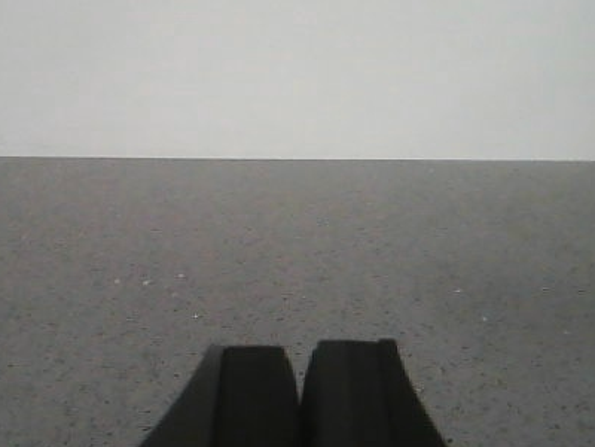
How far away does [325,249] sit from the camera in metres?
0.486

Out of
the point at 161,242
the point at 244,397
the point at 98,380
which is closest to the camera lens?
the point at 244,397

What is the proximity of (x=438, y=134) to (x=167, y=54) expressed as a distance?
0.259 m

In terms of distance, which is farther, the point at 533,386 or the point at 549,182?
the point at 549,182

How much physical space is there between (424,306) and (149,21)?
37.0 centimetres

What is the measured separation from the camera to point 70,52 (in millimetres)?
640

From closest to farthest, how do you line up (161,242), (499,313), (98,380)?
(98,380), (499,313), (161,242)

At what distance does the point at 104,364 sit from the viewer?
0.348m

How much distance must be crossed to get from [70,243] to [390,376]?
0.414m

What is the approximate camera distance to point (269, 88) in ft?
2.166

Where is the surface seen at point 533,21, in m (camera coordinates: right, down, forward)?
(0.210, -0.180, 0.651)

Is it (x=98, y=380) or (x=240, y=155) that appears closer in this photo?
(x=98, y=380)

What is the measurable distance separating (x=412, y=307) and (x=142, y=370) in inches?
6.11

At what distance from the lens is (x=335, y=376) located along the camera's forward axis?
102 millimetres

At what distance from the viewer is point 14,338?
368 millimetres

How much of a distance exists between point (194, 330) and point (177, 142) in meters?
0.325

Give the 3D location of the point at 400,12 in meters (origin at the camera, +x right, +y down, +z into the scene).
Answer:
(0.091, -0.186, 0.642)

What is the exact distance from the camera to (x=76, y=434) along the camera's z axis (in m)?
0.301

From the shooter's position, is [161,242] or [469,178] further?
[469,178]

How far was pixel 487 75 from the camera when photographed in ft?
2.187

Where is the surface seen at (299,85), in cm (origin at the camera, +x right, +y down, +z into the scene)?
(0.2, -12.5, 66.1)

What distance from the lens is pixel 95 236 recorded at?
1.630 feet

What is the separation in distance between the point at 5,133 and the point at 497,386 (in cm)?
50.5
